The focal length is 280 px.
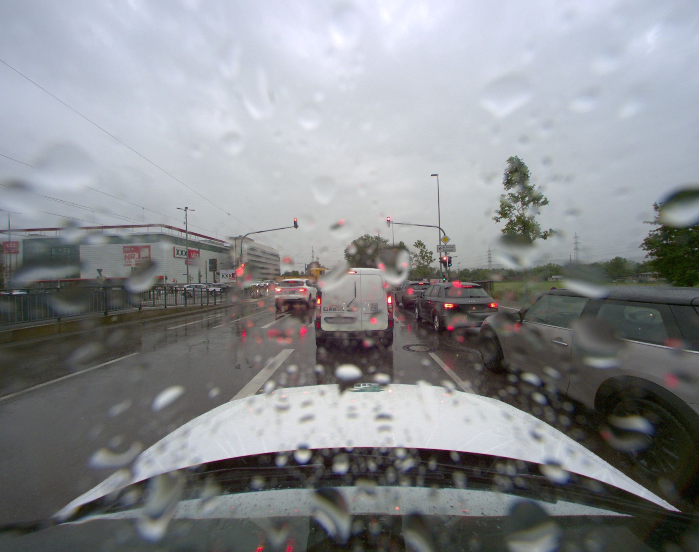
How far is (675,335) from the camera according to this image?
6.65ft

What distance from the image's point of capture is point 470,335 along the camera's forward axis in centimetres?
703

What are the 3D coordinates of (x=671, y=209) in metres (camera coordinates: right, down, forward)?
(34.91, -7.13, 29.04)

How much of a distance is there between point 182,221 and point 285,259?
136 ft

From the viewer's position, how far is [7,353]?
6.36 meters

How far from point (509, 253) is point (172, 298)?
2221 cm

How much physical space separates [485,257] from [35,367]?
2416 centimetres

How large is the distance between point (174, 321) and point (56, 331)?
3.55 meters

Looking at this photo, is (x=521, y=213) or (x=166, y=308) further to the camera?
(x=521, y=213)

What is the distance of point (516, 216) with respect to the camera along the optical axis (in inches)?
668

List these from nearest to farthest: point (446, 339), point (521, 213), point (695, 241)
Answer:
point (446, 339) → point (521, 213) → point (695, 241)

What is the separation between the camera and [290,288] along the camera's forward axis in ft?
47.4

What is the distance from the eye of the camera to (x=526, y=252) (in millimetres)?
16206

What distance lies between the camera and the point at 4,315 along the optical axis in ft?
22.6

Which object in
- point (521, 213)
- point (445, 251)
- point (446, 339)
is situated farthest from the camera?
point (445, 251)

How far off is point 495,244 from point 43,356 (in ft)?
80.0

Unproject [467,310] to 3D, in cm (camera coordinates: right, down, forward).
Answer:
(312, 90, 719)

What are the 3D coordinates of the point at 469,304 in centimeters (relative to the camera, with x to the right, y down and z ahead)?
(321, 75, 727)

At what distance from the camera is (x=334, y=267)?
5938 mm

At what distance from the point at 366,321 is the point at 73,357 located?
891 cm

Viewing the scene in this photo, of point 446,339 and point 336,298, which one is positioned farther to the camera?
point 446,339

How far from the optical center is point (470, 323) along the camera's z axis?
7.13 m

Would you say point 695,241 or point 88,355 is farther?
point 695,241
